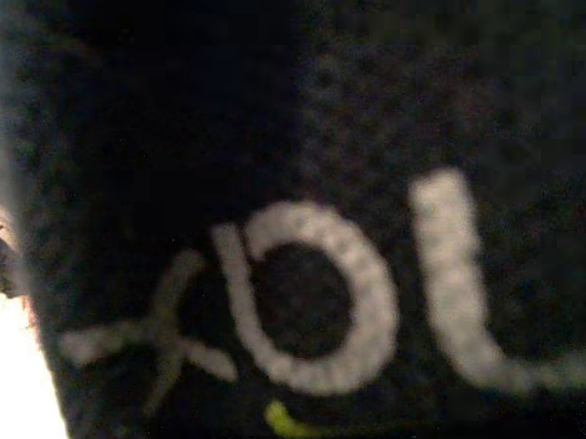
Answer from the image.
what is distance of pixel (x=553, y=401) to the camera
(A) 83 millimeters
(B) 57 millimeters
B

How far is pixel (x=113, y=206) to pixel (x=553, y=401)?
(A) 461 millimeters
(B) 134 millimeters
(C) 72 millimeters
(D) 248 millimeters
C

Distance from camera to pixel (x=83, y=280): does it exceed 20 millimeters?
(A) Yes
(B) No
A

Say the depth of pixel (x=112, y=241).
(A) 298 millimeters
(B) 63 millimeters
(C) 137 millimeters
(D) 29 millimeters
B

